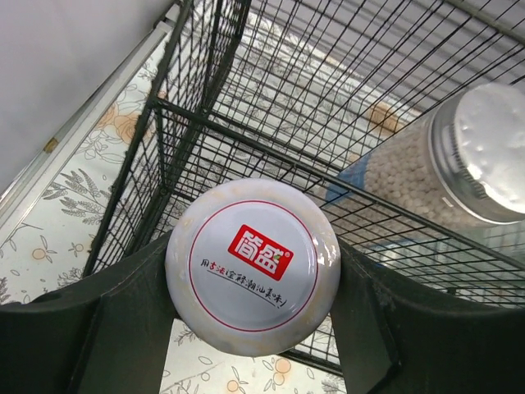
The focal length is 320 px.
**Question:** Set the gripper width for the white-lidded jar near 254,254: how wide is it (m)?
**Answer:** About 0.060 m.

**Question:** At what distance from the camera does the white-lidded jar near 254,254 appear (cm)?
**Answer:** About 11.0 cm.

